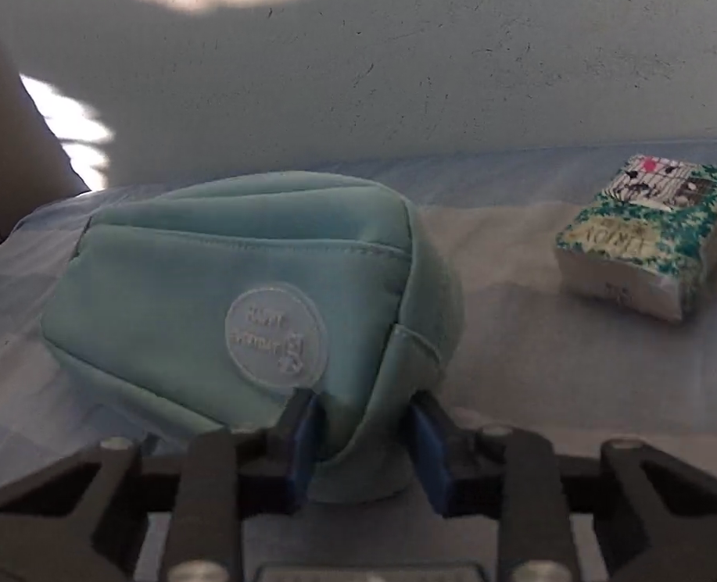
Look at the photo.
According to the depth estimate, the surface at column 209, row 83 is thirty-six centimetres from the camera.
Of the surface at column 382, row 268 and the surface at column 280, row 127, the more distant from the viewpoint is the surface at column 280, row 127.
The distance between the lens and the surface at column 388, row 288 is thirteen centimetres.
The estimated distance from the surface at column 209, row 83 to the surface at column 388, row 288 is twenty-nine centimetres.
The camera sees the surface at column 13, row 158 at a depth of fifty-one centimetres.
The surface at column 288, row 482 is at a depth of nine centimetres.
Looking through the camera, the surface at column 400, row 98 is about thirty-two centimetres away.
